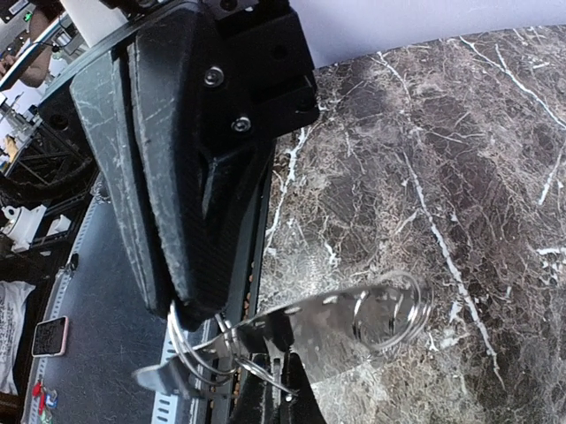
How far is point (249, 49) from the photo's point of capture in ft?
0.32

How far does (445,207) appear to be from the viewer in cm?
28.3

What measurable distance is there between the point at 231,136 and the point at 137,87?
1.54 inches

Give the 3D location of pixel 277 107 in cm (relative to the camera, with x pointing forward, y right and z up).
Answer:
(11.1, 0.1, 4.0)

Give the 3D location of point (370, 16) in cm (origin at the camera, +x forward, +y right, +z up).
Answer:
(46.0, 17.6, 36.4)

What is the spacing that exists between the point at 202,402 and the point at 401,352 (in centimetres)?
21.2

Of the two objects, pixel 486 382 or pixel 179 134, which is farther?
pixel 486 382

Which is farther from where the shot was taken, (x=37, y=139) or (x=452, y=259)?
(x=37, y=139)

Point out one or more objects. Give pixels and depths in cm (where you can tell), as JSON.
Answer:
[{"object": "keyring", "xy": [190, 354]}, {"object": "flat silver key", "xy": [327, 331]}, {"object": "marble table", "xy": [460, 132], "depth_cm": 31.9}]

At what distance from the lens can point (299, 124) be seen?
0.12m

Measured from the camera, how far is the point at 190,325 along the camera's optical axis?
0.06 meters

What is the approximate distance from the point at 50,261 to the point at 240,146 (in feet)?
2.58

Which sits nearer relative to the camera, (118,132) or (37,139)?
(118,132)

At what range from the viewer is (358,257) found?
30.0cm

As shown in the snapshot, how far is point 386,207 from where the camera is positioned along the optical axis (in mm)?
315

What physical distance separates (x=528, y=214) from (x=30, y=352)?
955 mm

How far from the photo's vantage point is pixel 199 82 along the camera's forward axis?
70mm

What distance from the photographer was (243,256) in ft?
1.20
